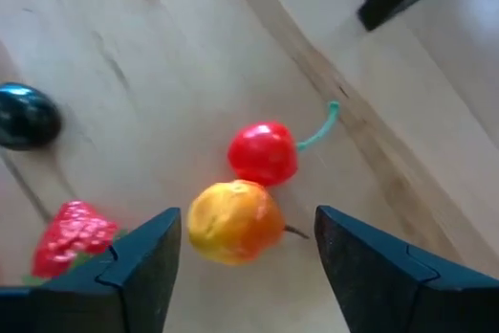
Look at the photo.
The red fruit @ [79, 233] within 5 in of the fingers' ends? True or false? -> true
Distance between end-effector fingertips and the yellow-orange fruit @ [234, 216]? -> 1.3 cm
